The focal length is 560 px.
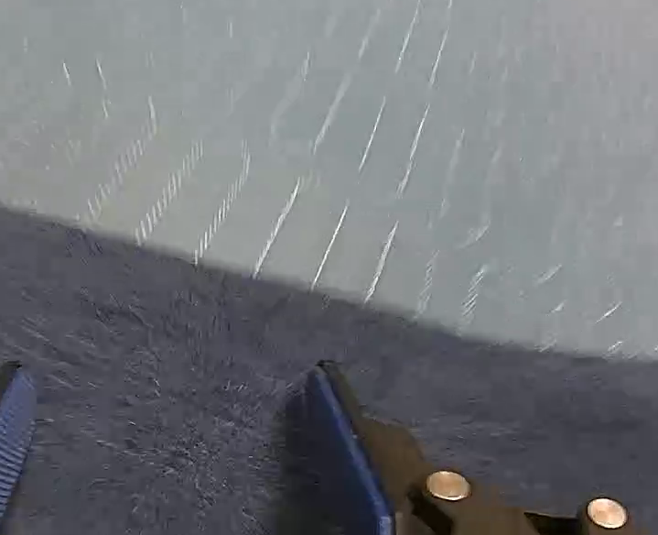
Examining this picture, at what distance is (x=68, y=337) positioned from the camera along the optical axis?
0.459 ft

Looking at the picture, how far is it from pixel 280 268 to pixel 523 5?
0.303 m

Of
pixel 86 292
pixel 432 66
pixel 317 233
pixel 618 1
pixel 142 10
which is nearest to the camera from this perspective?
pixel 86 292

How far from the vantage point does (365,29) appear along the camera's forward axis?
10.99 inches

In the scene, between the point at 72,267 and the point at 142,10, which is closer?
the point at 72,267

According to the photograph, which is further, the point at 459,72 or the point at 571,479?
the point at 459,72

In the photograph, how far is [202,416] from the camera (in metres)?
0.141

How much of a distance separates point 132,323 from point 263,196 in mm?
72

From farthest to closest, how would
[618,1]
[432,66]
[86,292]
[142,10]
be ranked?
1. [618,1]
2. [432,66]
3. [142,10]
4. [86,292]

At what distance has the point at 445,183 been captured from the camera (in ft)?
0.773

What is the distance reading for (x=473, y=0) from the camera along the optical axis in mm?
339

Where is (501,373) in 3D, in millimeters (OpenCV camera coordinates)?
(57, 33, 176)

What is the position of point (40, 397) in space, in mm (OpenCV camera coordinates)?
(-71, 34, 128)

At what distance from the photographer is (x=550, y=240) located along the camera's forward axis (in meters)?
0.234

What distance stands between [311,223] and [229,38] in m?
0.106

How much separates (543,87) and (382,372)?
0.227m

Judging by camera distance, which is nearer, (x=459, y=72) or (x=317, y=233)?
(x=317, y=233)

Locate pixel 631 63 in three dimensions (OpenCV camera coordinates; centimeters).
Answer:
(25.0, -15.0, 38.5)

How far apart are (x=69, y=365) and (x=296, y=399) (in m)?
0.061

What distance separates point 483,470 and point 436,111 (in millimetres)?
169

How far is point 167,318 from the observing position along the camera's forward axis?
0.502 ft

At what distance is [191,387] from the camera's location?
14.4 cm

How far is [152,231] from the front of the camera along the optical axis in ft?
0.577
